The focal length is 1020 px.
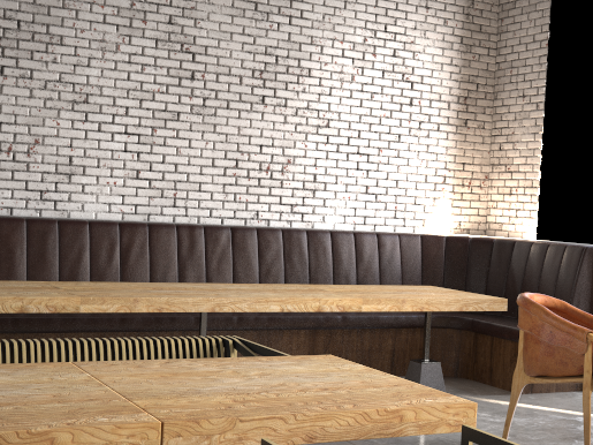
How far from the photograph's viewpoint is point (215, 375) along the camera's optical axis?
3.43 metres

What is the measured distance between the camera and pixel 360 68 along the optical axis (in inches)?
355

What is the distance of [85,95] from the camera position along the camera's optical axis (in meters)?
8.02

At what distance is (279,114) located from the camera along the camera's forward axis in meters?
8.71

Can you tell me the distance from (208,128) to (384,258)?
71.0 inches

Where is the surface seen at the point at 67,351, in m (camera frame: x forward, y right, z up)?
(4.33, -0.94, -0.53)

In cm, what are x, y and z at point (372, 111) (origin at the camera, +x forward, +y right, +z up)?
(908, 68, 99)

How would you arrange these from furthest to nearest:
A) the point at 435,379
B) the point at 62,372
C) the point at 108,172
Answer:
the point at 108,172 > the point at 435,379 > the point at 62,372

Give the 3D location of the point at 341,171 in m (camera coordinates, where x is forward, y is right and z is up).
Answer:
(8.97, 0.40, 0.45)

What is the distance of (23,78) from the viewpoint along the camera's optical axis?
308 inches

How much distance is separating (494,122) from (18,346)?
628 centimetres

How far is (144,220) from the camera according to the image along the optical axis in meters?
8.13

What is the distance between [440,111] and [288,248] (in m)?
2.18

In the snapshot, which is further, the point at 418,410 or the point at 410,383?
the point at 410,383

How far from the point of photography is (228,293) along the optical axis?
6.48 meters

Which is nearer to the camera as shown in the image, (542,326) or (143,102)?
(542,326)

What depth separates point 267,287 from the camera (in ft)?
23.2

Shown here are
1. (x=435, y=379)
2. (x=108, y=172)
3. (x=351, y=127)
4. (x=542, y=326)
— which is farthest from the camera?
(x=351, y=127)

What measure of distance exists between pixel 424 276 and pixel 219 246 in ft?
6.11

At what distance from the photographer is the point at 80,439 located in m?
2.59

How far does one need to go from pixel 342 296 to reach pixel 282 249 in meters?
1.67

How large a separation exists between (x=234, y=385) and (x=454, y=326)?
5.20 metres

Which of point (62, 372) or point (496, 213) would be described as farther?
point (496, 213)
